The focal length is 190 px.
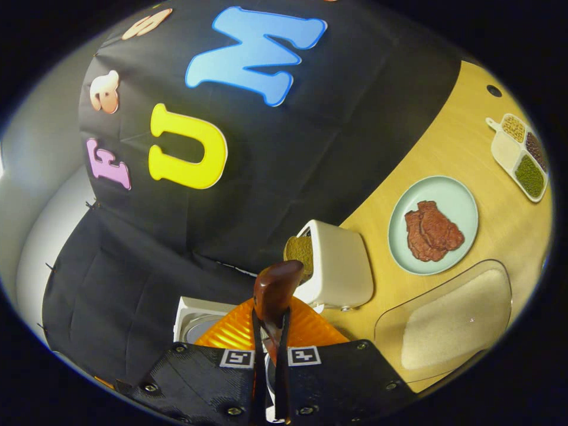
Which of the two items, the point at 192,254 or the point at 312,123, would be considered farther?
the point at 192,254

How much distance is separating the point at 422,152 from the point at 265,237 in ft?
1.990

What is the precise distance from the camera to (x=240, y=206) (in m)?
0.624

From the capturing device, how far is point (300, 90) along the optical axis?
39.1cm

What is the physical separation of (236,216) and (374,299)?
52.3cm

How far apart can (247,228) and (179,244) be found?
1.207 feet

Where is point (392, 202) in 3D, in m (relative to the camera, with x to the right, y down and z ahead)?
(0.285, -0.033, 0.437)

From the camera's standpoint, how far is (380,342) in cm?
27.0

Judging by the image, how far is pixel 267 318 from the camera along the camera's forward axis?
102 mm

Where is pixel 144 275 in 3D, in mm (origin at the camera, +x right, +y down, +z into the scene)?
(-867, 447, 894)

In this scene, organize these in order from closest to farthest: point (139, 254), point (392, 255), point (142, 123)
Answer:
point (392, 255) → point (142, 123) → point (139, 254)

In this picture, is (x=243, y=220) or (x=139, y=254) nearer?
(x=243, y=220)

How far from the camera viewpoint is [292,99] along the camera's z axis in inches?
16.16

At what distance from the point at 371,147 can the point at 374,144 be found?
0.015 meters

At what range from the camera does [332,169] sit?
52.4 centimetres

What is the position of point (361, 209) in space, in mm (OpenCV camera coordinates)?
(243, -12, 562)

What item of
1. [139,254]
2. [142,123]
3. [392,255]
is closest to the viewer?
[392,255]

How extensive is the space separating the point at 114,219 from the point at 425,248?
1237mm

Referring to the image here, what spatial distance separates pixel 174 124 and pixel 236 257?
64.2 centimetres

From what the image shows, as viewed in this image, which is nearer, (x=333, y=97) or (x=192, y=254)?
(x=333, y=97)

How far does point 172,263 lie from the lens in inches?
32.02

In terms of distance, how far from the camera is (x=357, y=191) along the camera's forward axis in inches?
22.19

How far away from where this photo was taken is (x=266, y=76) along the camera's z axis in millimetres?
369
